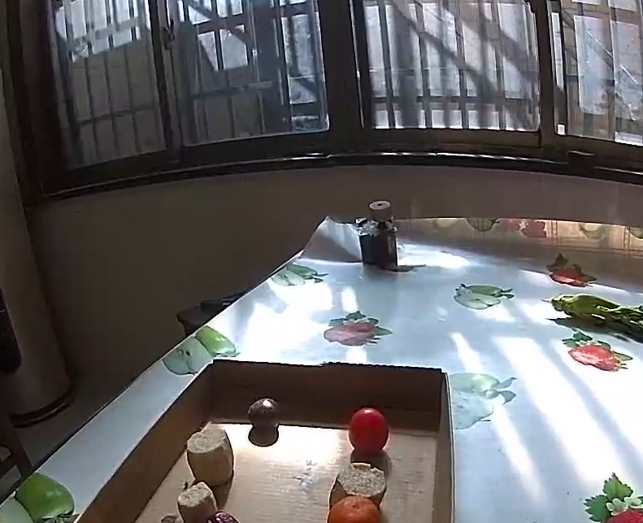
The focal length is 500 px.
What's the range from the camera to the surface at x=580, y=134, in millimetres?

1333 millimetres

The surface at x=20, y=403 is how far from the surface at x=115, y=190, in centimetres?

92.3 centimetres

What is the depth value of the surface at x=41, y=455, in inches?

59.5 inches

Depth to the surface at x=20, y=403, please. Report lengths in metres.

1.684 metres

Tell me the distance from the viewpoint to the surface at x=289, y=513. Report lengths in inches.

11.0 inches

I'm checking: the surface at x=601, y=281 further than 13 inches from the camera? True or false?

True

